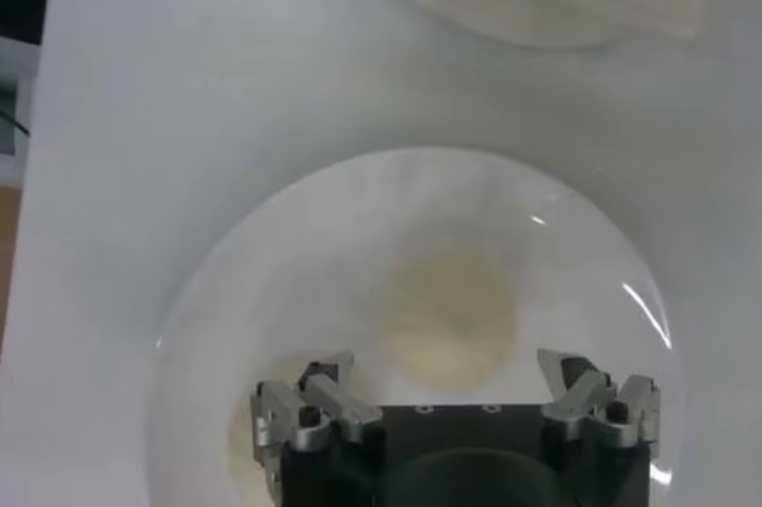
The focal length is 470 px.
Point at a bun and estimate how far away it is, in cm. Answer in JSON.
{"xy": [448, 317], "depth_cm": 28.1}
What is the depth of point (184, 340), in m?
0.252
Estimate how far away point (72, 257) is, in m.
0.253
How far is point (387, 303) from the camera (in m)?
0.275
